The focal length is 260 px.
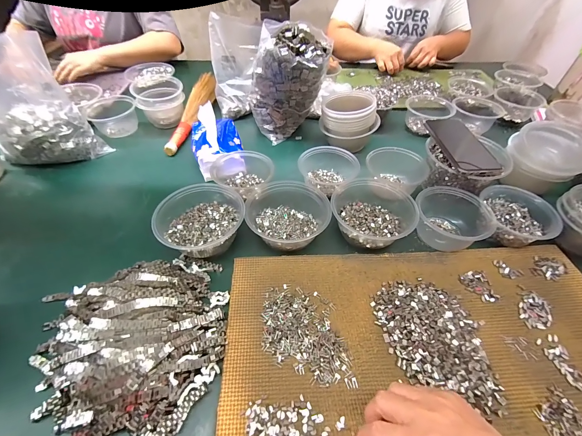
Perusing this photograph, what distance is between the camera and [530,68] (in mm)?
802

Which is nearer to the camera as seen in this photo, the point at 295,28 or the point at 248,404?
the point at 248,404

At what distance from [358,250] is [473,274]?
169 millimetres

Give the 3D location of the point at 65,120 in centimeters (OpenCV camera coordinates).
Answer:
(-45.1, -19.6, 52.9)

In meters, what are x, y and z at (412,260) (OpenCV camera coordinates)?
(0.193, 0.067, 0.419)

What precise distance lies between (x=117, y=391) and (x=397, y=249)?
414mm

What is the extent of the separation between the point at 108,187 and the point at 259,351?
45.2cm

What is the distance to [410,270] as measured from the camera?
1.343 feet

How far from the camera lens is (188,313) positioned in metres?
0.336

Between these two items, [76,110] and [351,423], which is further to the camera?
[76,110]

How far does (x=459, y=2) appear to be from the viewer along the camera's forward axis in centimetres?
89.2

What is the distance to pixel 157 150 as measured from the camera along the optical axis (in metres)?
0.627

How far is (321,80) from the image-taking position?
0.593 m

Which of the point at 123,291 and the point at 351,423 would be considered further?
the point at 123,291

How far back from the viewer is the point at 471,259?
1.370 feet

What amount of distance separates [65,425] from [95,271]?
0.204m

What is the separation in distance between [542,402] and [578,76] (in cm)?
78.2

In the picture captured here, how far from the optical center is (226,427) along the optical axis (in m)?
0.276

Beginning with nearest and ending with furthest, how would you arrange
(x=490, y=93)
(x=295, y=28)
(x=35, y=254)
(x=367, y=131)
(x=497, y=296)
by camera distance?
(x=497, y=296) → (x=35, y=254) → (x=295, y=28) → (x=367, y=131) → (x=490, y=93)

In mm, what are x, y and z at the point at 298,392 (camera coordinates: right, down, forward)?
(9, 196, 297)

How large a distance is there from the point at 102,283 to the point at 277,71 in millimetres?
482

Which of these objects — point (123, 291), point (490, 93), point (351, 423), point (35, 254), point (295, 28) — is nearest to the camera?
point (351, 423)

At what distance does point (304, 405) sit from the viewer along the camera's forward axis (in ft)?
0.938
